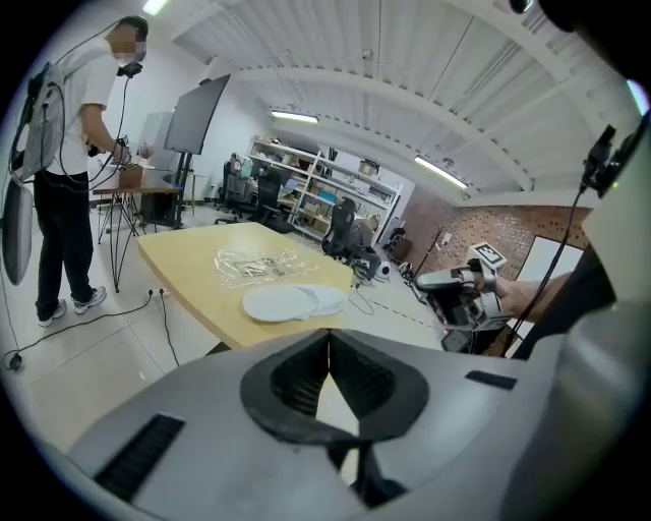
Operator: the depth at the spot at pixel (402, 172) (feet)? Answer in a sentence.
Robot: From the lens, the spot at pixel (402, 172) is about 10.7 feet away.
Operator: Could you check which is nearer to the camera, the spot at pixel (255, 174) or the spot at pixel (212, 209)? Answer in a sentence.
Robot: Weighing the spot at pixel (255, 174) against the spot at pixel (212, 209) for camera distance, the nearer is the spot at pixel (212, 209).
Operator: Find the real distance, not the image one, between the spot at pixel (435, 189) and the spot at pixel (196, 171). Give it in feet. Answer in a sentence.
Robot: The 3D distance between the spot at pixel (435, 189) and the spot at pixel (196, 171) comes to 17.5 feet.
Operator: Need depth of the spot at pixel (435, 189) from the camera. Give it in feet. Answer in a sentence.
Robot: The distance between the lens and the spot at pixel (435, 189) is 10.3 feet.
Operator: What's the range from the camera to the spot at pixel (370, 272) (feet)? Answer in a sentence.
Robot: The photo places the spot at pixel (370, 272) at a depth of 8.2 feet.
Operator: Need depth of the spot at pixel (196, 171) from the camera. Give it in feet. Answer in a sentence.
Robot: The spot at pixel (196, 171) sits 7.4 feet from the camera.
